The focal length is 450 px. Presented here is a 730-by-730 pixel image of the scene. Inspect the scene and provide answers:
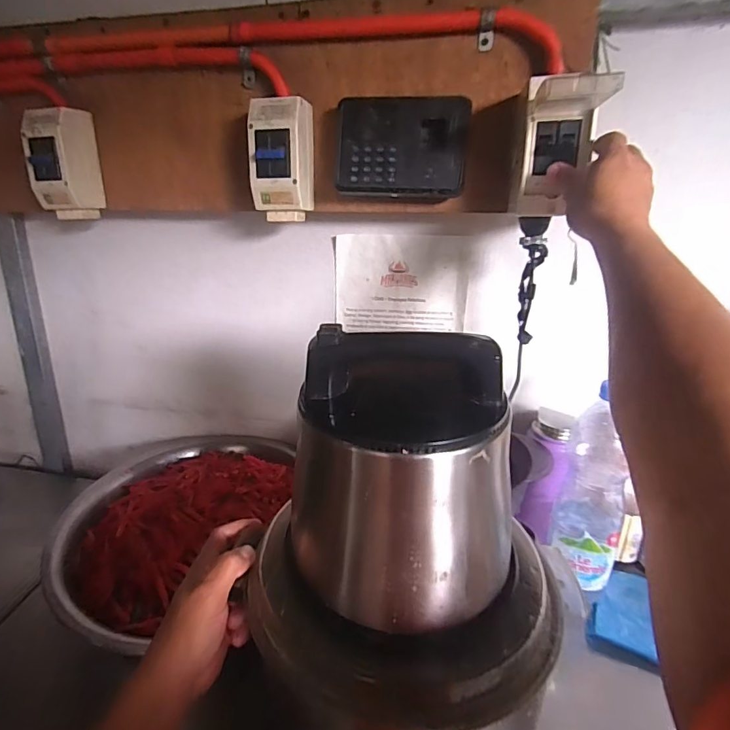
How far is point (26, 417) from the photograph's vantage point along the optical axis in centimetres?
98.2

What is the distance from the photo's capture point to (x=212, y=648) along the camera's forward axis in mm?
365

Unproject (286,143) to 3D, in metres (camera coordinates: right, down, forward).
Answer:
(-0.100, -0.282, 0.555)

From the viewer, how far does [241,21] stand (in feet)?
1.86

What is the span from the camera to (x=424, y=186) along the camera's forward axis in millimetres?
573

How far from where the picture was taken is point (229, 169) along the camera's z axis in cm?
66.3

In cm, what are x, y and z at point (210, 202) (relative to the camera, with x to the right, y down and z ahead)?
(-24.4, -25.7, 68.7)

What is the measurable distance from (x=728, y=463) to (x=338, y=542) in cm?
24.5

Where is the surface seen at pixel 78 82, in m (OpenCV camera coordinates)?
(-0.433, -0.429, 0.635)

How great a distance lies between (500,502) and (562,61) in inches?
19.95

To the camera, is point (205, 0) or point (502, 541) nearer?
point (502, 541)

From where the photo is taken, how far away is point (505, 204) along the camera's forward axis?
0.61 metres

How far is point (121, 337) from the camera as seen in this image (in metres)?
0.84

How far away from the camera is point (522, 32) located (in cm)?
53.3

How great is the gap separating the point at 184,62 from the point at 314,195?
10.18 inches

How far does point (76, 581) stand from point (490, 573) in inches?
21.26

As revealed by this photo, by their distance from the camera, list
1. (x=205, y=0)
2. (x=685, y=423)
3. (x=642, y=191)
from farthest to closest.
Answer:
1. (x=205, y=0)
2. (x=642, y=191)
3. (x=685, y=423)

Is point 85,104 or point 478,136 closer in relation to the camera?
point 478,136

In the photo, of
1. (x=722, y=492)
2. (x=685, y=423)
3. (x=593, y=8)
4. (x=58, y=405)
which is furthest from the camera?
(x=58, y=405)

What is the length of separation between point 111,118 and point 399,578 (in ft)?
2.43

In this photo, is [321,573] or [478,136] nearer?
[321,573]

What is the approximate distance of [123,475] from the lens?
0.76 metres

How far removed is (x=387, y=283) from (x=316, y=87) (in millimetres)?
298
